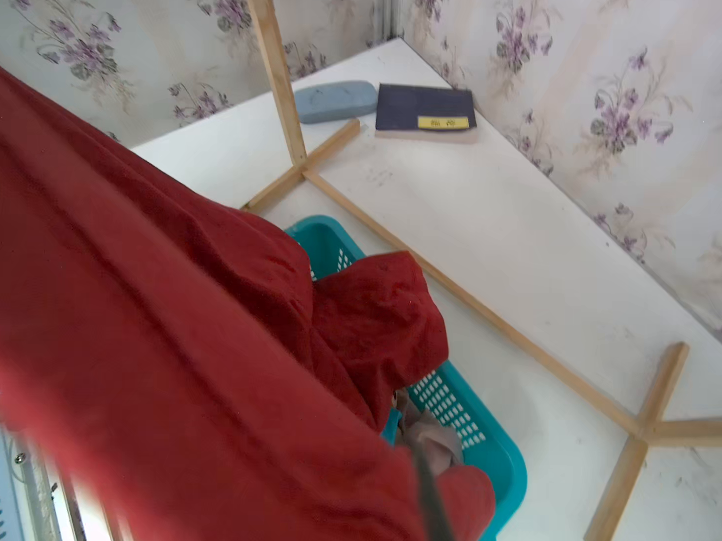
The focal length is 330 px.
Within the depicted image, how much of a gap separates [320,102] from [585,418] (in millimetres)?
622

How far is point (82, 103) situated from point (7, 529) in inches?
21.87

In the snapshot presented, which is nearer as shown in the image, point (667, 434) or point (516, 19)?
point (667, 434)

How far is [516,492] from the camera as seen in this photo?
27.7 cm

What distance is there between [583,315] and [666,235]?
7.20 inches

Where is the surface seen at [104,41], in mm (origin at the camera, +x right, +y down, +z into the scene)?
(-389, -328, 557)

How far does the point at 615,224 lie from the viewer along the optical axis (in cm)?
52.0

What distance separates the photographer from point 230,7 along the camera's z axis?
607 millimetres

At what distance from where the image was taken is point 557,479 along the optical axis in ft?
1.207

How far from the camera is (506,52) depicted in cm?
55.4

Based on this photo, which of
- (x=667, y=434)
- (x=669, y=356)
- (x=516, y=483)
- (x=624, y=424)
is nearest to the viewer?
(x=516, y=483)

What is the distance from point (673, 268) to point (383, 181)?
0.481m

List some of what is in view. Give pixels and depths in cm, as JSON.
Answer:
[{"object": "dark book", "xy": [422, 111], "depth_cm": 62.0}]

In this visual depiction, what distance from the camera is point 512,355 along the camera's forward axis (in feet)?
1.418

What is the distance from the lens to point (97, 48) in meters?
0.557

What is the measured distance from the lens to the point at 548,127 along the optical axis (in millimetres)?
548

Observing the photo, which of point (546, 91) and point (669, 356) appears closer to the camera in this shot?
point (669, 356)

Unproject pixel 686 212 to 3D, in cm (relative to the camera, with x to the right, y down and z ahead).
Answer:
(46.6, -7.7, 43.0)
